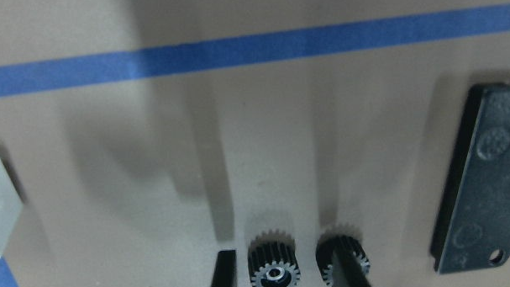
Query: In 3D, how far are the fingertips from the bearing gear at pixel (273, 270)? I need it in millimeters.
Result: 10mm, roughly.
